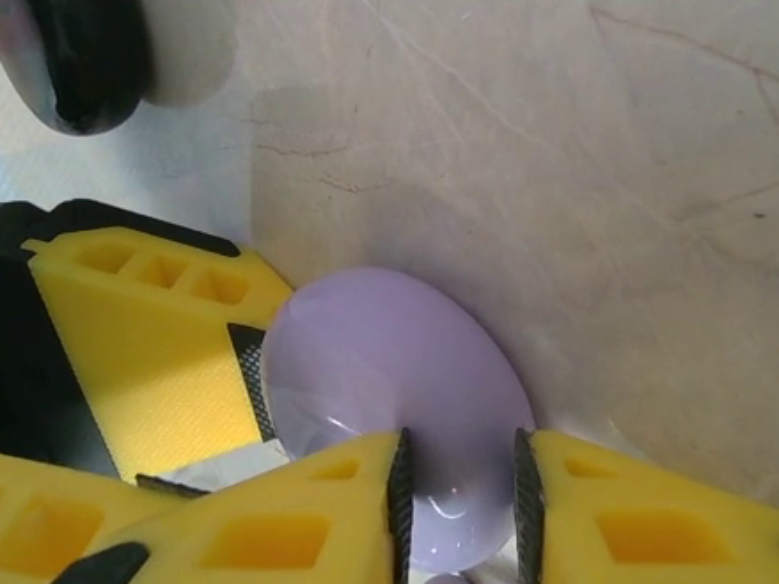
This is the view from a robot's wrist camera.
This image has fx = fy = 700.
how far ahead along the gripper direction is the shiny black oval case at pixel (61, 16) 2.7 in
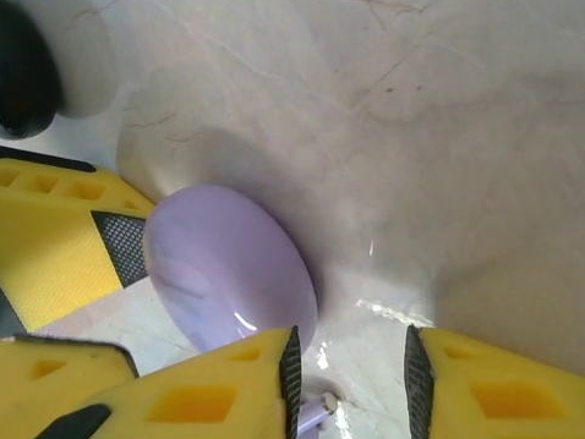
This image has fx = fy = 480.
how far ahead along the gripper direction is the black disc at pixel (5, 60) 2.9 in
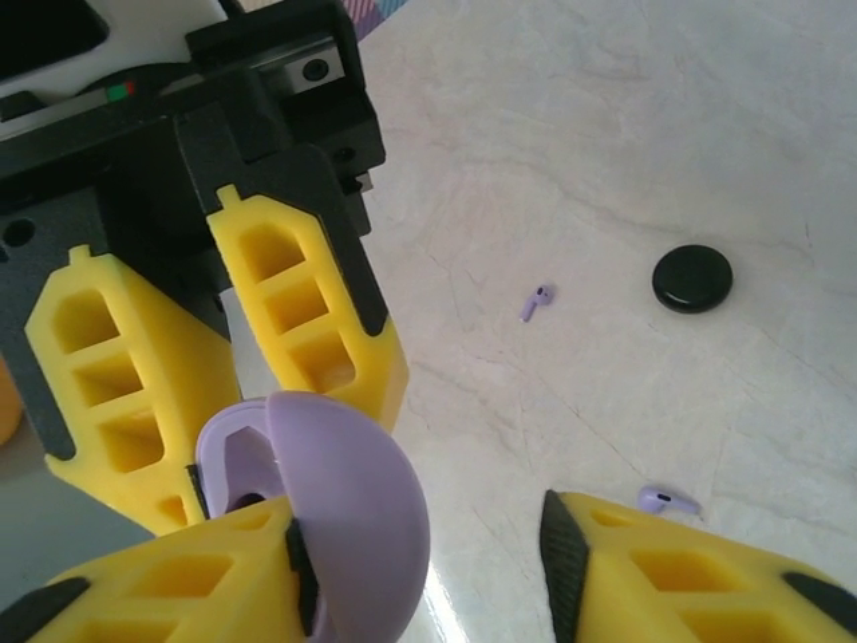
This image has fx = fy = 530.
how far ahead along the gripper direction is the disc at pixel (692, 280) 10.2 in
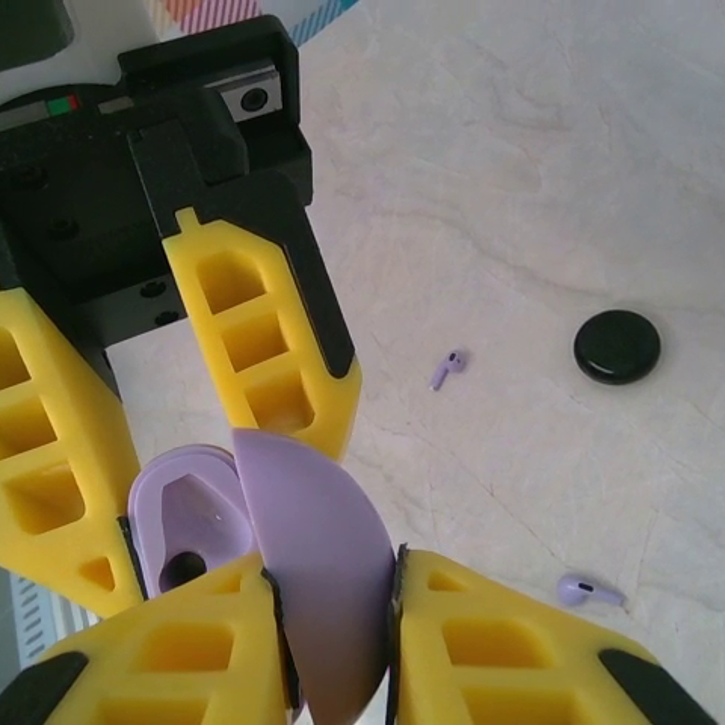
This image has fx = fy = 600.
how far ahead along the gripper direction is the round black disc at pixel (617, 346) 10.4 in
